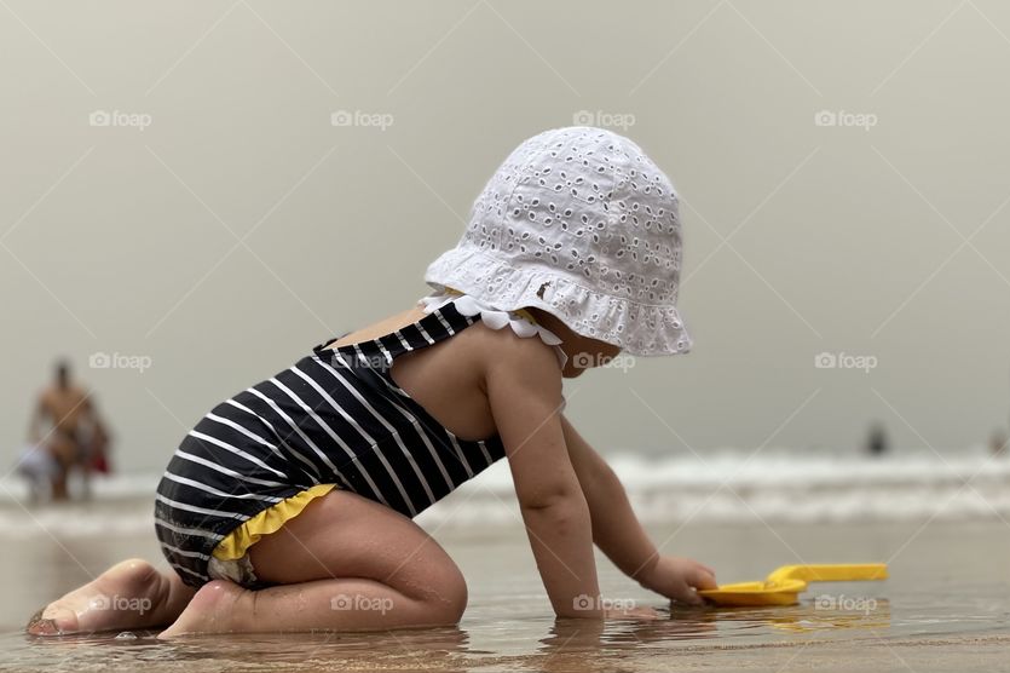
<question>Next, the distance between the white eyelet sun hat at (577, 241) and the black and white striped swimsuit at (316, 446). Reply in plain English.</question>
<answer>27 cm</answer>
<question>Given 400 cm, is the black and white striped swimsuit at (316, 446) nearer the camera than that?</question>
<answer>yep</answer>
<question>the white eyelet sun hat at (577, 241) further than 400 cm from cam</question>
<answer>nope</answer>
